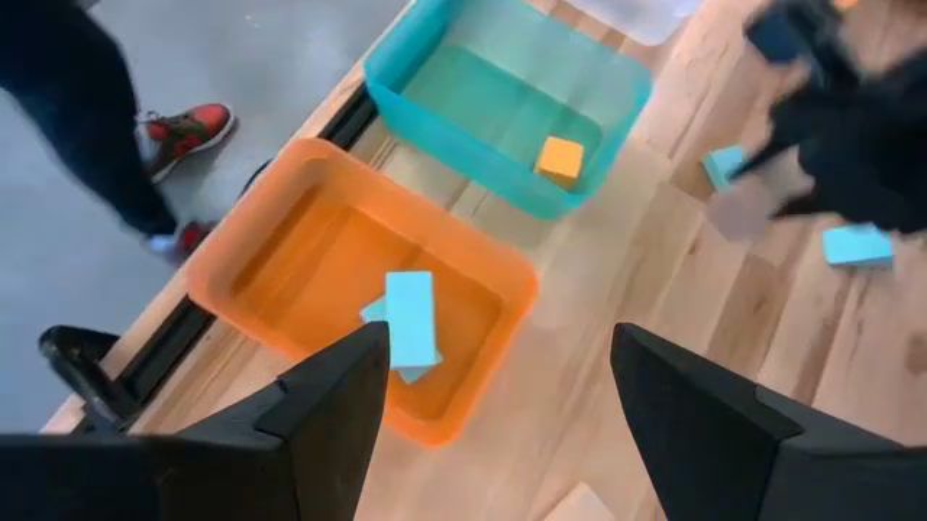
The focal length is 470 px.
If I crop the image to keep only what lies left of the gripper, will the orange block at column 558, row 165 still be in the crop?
No.
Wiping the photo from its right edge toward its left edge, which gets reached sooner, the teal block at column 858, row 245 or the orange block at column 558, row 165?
The teal block.
